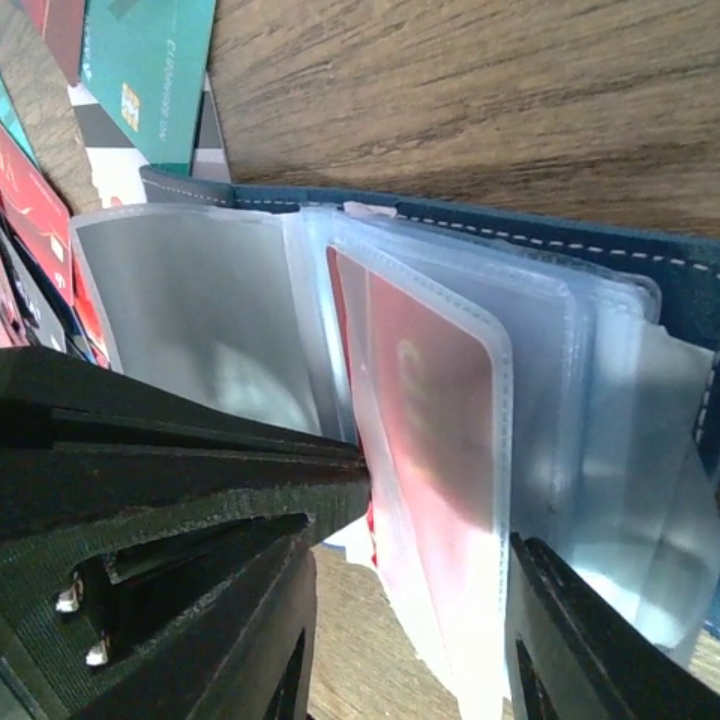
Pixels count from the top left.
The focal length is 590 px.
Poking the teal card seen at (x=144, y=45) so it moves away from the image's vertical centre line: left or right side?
Right
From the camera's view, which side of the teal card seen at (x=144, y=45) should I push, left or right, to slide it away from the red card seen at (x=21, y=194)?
Left
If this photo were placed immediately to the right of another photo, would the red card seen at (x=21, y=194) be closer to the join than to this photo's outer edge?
Yes
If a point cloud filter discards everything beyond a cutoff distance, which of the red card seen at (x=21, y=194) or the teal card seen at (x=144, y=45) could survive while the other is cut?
The teal card
